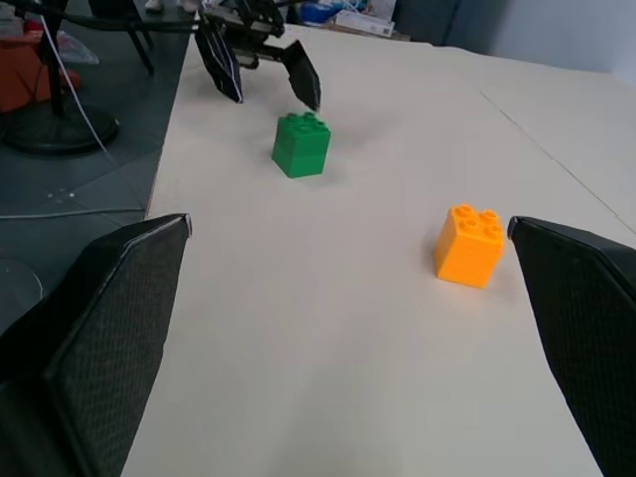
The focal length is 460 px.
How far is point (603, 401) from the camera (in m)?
0.068
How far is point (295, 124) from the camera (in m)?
0.343
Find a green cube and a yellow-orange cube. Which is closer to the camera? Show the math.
Green cube: at (303, 135), depth: about 33.7 cm
Yellow-orange cube: at (470, 250), depth: about 27.3 cm
Comparison: 27.3 < 33.7
Closer: yellow-orange cube
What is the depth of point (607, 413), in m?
0.067
